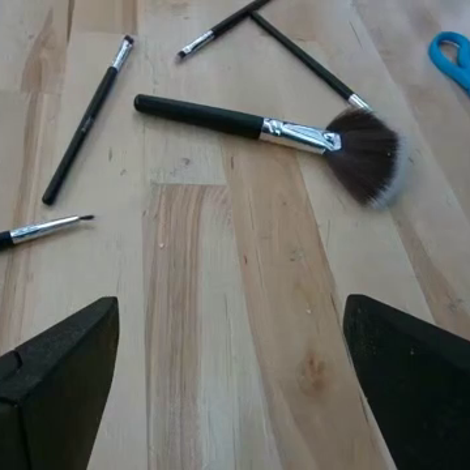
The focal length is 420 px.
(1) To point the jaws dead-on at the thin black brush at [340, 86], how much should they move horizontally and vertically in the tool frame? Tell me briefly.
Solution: Move 8.2 cm to the right and 5.5 cm up.
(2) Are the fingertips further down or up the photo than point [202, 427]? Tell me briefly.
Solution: The fingertips are further up in the photo.
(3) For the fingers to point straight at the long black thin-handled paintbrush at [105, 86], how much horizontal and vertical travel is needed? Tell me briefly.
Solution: Approximately 6.1 cm to the left and 5.5 cm up.
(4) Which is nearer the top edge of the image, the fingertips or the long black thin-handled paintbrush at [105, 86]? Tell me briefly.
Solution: The long black thin-handled paintbrush at [105, 86] is nearer the top of the image than the fingertips.
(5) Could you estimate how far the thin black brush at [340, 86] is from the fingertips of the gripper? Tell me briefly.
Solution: Approximately 21.5 cm.
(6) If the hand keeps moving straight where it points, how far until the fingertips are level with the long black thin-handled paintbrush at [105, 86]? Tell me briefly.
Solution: The long black thin-handled paintbrush at [105, 86]: 15.4 cm.
